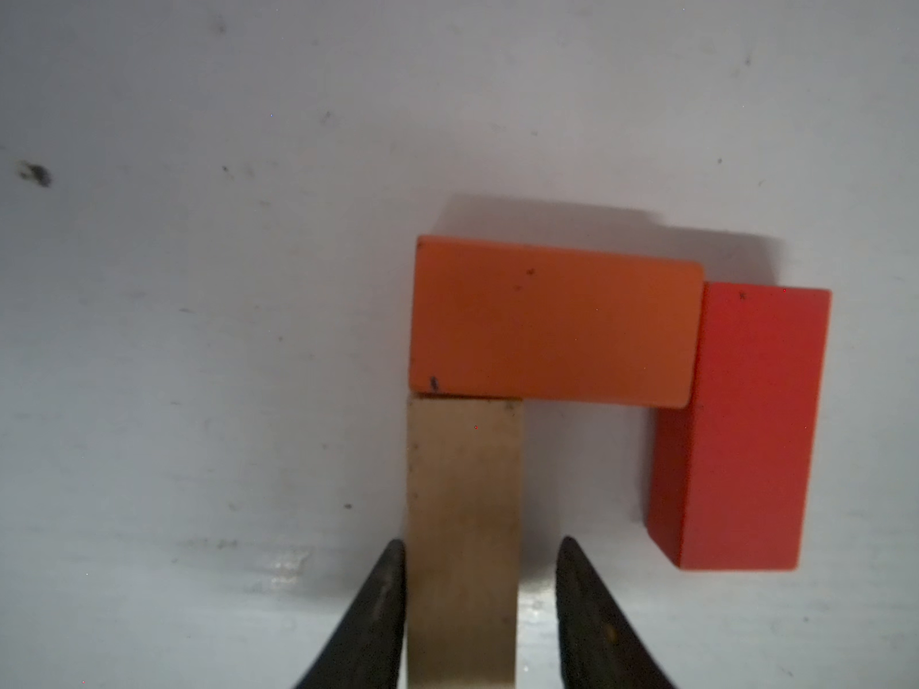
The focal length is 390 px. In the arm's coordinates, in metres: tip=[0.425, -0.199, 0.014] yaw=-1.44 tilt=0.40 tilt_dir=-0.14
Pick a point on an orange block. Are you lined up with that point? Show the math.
Orange block: at (552, 322)
Spot straight below the gripper: (480, 555)
Gap right in the image ≈ 0.013 m
Gap up in the image ≈ 0.054 m
Image right, in the arm's axes = (cos(yaw), sin(yaw)) = (cos(-1.44), sin(-1.44)) = (0.130, -0.991)
Image up, in the arm's axes = (-sin(yaw), cos(yaw)) = (0.991, 0.130)
Move = gap right · image right + gap up · image up = 0.013 · (0.130, -0.991) + 0.054 · (0.991, 0.130) = (0.055, -0.006) m
Goal = tip + move = (0.425, -0.199) + (0.055, -0.006) = (0.480, -0.205) m
Distance to move = √(0.055² + (-0.006)²) = 0.055 m
Lined up (within 0.02 m)? 0.055 ≥ 0.02, so no
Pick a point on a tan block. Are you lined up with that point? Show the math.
Tan block: at (463, 507)
Spot straight below the gripper: (480, 555)
Gap right in the image ≈ -0.005 m
Gap up in the image ≈ 0.018 m
Image right, in the arm's axes = (cos(yaw), sin(yaw)) = (cos(-1.44), sin(-1.44)) = (0.130, -0.991)
Image up, in the arm's axes = (-sin(yaw), cos(yaw)) = (0.991, 0.130)
Move = gap right · image right + gap up · image up = -0.005 · (0.130, -0.991) + 0.018 · (0.991, 0.130) = (0.017, 0.007) m
Goal = tip + move = (0.425, -0.199) + (0.017, 0.007) = (0.442, -0.192) m
Distance to move = √(0.017² + 0.007²) = 0.018 m
Lined up (within 0.02 m)? 0.018 < 0.02, so yes
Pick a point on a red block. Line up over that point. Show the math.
Red block: at (737, 429)
Spot straight below the gripper: (480, 555)
Gap right in the image ≈ 0.054 m
Gap up in the image ≈ 0.032 m
Image right, in the arm's axes = (cos(yaw), sin(yaw)) = (cos(-1.44), sin(-1.44)) = (0.130, -0.991)
Image up, in the arm's axes = (-sin(yaw), cos(yaw)) = (0.991, 0.130)
Move = gap right · image right + gap up · image up = 0.054 · (0.130, -0.991) + 0.032 · (0.991, 0.130) = (0.039, -0.049) m
Goal = tip + move = (0.425, -0.199) + (0.039, -0.049) = (0.464, -0.248) m
Distance to move = √(0.039² + (-0.049)²) = 0.063 m
Lined up to begin with (within 0.02 m)? 0.063 ≥ 0.02, so no
